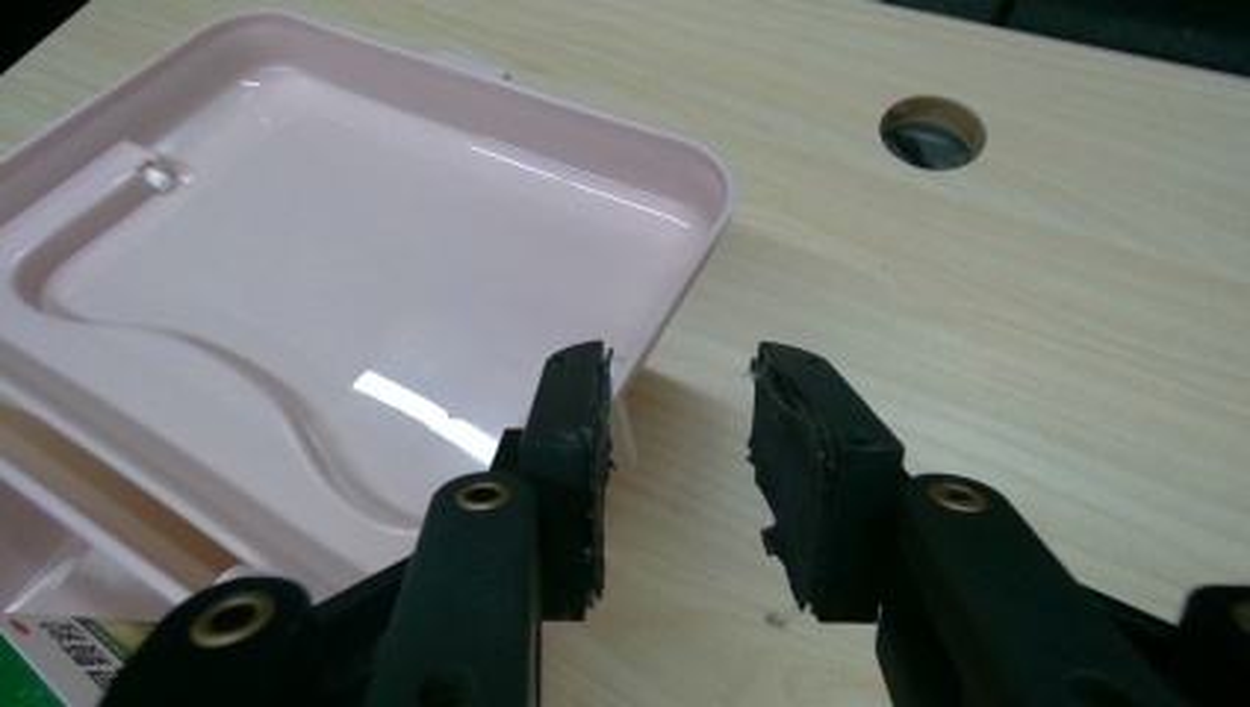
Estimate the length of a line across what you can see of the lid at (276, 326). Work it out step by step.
Physical size ≈ 16.0 cm
Edges: (157, 495), (456, 71)
Size in the image = √((456 - 157)² + (495 - 71)²) = 519 px
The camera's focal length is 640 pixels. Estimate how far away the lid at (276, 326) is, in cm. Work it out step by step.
Depth = focal length × physical size / size in the image = 640 × 16.0 / 519 = 19.7 cm
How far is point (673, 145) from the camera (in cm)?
19.7
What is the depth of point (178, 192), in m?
0.225
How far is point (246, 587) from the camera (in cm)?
6.0
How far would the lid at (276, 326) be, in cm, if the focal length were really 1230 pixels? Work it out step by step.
Depth = focal length × physical size / size in the image = 1230 × 16.0 / 519 = 37.9 cm
